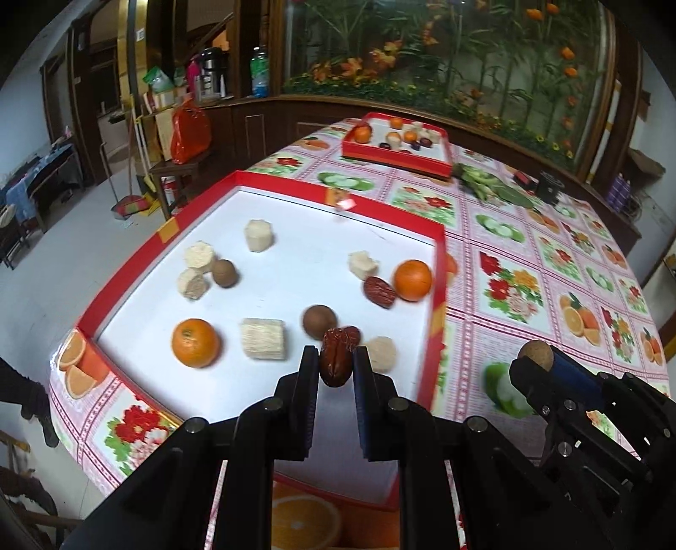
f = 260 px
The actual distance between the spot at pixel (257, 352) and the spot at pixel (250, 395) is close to 2.9 centimetres.
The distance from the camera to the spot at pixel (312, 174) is 37.2 centimetres.
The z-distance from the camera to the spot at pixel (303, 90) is 110.5 centimetres.
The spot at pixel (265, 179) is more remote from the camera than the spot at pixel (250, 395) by 14.2 centimetres.
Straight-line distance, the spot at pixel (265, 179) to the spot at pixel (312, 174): 10.3 centimetres.
